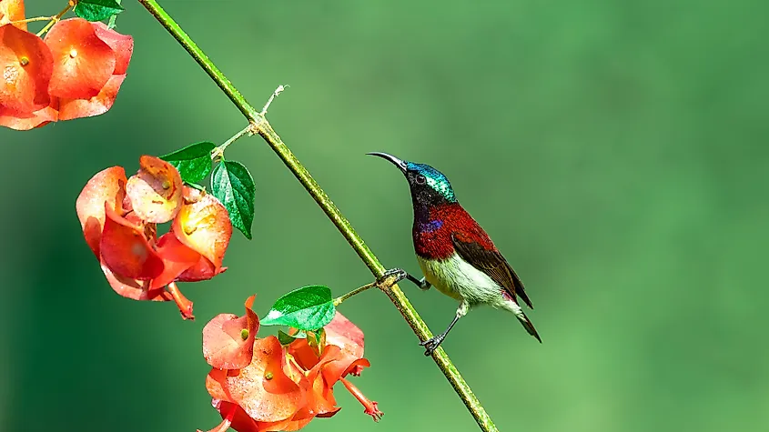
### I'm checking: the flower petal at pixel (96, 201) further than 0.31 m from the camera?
yes

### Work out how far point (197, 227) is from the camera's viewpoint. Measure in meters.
approx. 0.408 m

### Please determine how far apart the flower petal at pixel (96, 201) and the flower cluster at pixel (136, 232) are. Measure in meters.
approx. 0.020 m

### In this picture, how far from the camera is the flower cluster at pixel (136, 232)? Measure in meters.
approx. 0.400 m

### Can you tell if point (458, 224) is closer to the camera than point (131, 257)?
no

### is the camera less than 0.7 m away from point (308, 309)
yes

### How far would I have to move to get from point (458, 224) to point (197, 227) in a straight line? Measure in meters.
approx. 0.226 m

